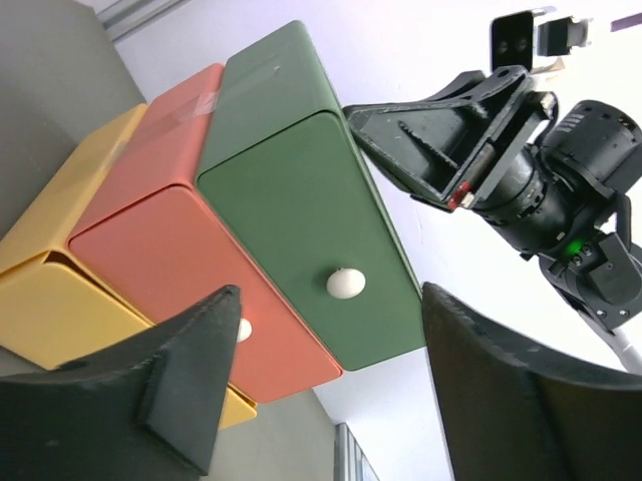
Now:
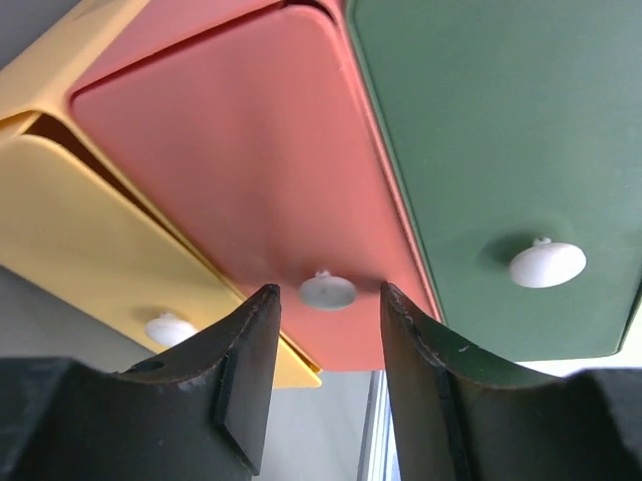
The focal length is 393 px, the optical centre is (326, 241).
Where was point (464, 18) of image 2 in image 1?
[245, 180]
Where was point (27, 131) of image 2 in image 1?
[45, 261]
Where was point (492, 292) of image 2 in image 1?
[333, 308]
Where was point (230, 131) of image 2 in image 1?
[154, 243]
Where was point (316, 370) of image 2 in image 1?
[253, 404]
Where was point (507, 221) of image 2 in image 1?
[315, 263]
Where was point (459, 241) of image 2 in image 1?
[296, 279]
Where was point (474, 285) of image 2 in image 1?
[320, 305]
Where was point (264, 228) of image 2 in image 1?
[184, 294]
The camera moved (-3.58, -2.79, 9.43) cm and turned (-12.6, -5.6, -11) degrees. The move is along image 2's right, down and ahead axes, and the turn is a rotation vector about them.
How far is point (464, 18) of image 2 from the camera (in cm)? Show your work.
Same point in image 1: (245, 180)
Lens distortion: small
With the camera's turn undone = (245, 180) rotated by (12.6, 5.6, 11) degrees = (303, 77)
Parallax in x = 303 - 464 = -161 px
Pixels from centre = 303 - 326 = -23 px
Depth = (focal length · move right - pixels from centre · move ahead) / parallax = (393 · (-3.58) - (-23) · 9.43) / (-161) = (-1406.94 - (-216.89)) / (-161) = -1190.05 / (-161) = 7.4 cm
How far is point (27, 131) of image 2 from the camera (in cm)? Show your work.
Same point in image 1: (45, 261)
Lens distortion: small
With the camera's turn undone = (45, 261) rotated by (12.6, 5.6, 11) degrees = (102, 127)
Parallax in x = 102 - 27 = 75 px
Pixels from centre = 102 - 326 = -224 px
Depth = (focal length · move right - pixels from centre · move ahead) / parallax = (393 · (-3.58) - (-224) · 9.43) / 75 = (-1406.94 - (-2112.32)) / 75 = 705.38 / 75 = 9.4 cm
